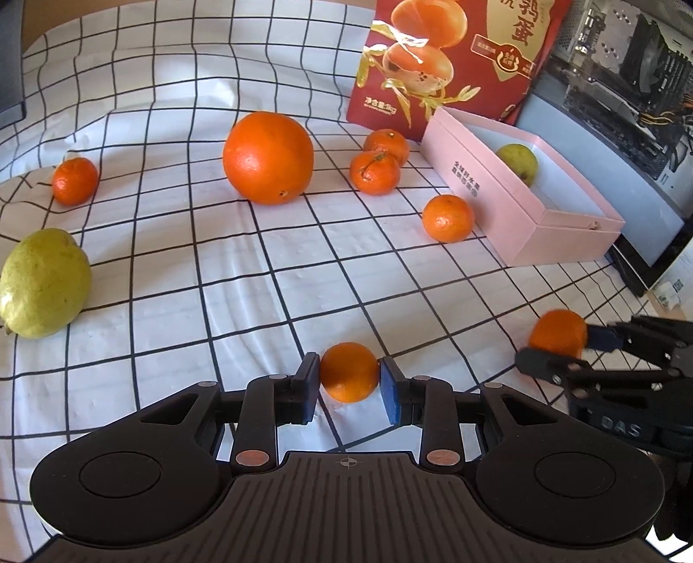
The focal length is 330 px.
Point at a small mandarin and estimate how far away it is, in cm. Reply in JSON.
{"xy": [349, 371], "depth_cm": 13.9}
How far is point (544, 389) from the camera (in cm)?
19.1
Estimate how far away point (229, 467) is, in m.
0.058
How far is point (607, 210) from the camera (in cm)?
30.5
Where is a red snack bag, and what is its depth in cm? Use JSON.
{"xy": [451, 56], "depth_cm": 30.2}
